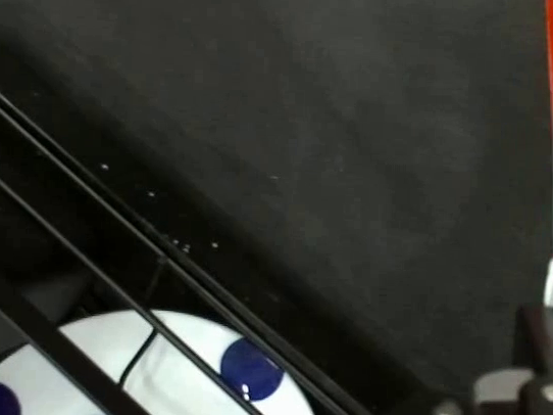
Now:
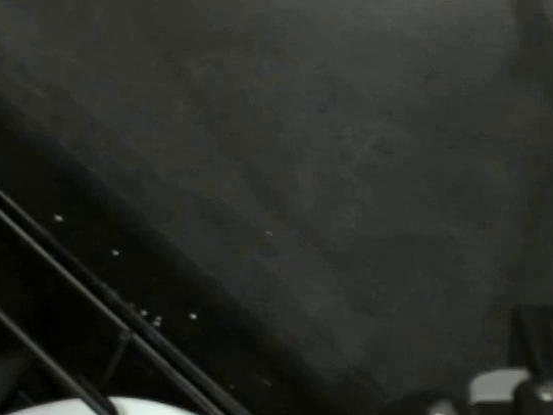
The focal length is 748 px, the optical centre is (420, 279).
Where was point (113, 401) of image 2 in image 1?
[154, 312]
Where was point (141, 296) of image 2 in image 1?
[172, 229]
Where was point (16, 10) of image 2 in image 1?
out of view
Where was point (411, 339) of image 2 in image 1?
[390, 263]
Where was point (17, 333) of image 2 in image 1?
[81, 257]
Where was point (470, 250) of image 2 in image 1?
[434, 189]
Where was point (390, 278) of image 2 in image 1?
[372, 213]
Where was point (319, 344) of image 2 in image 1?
[318, 268]
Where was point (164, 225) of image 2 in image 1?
[189, 171]
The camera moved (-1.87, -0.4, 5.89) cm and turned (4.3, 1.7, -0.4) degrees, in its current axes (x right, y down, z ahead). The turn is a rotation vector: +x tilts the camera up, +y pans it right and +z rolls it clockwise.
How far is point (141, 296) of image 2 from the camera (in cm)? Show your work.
In image 1: (172, 229)
Lens distortion: small
Without the rotation = (172, 229) rotated by (-4.3, -1.7, 0.4) degrees = (148, 283)
Parallax in y = 283 − 296 = -13 px
Pixels from centre = 283 − 279 = 4 px
Depth = (focal length × move down − pixels from centre × move ahead) ÷ parallax = (748 × (-0.4) − 4 × 5.89) ÷ (-13) = (-299.2 − 23.56) ÷ (-13) = -322.76 ÷ (-13) = 24.8 cm
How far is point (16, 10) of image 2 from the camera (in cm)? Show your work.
In image 1: out of view, so can't triangulate
Depth ≈ 28.6 cm
